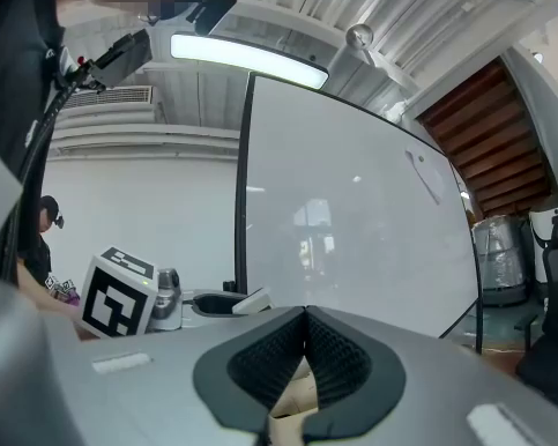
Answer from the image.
Operator: is the surface at x=333, y=257 closer than 20 cm to the camera
Format: JSON
Robot: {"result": false}
Operator: is the surface at x=438, y=123 closer than 80 cm to the camera
Format: JSON
Robot: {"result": false}
Operator: is the surface at x=376, y=75 closer than 60 cm to the camera
Format: JSON
Robot: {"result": false}
Operator: is the surface at x=282, y=138 closer than 63 cm to the camera
Format: JSON
Robot: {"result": true}
Operator: is the surface at x=222, y=138 closer than 100 cm to the camera
Format: JSON
Robot: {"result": false}
